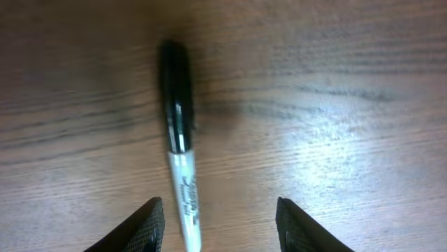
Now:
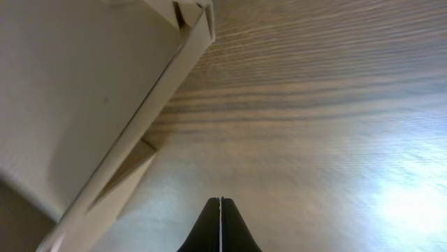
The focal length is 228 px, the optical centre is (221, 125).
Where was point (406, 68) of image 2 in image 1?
[108, 93]
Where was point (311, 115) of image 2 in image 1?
[30, 155]
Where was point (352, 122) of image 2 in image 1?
[81, 160]
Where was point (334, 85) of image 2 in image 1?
[37, 117]
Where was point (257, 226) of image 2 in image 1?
out of view
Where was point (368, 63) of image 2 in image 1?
[63, 88]
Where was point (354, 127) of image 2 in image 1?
[87, 165]
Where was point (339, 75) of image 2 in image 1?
[35, 105]
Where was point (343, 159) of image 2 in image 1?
[93, 200]
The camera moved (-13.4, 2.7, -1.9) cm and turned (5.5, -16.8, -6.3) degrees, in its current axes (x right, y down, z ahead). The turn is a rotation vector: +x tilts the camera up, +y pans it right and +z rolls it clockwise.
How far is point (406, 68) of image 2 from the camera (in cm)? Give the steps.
Same point in image 1: (108, 93)
Lens distortion: small
With the camera's turn undone = (108, 93) rotated by (-5.5, 16.8, 6.3) degrees = (186, 110)
Parallax in x = 186 - 406 = -220 px
Pixels from centre = 186 - 221 = -35 px
Depth = (focal length · move right - pixels from centre · move ahead) / parallax = (228 · (-13.4) - (-35) · (-1.9)) / (-220) = (-3055.2 - 66.5) / (-220) = -3121.7 / (-220) = 14.2 cm
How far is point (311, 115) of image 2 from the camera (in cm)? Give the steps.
Same point in image 1: (30, 155)
Lens distortion: small
With the camera's turn undone = (30, 155) rotated by (-5.5, 16.8, 6.3) degrees = (119, 156)
Parallax in x = 119 - 311 = -192 px
Pixels from centre = 119 - 221 = -102 px
Depth = (focal length · move right - pixels from centre · move ahead) / parallax = (228 · (-13.4) - (-102) · (-1.9)) / (-192) = (-3055.2 - 193.8) / (-192) = -3249 / (-192) = 16.9 cm
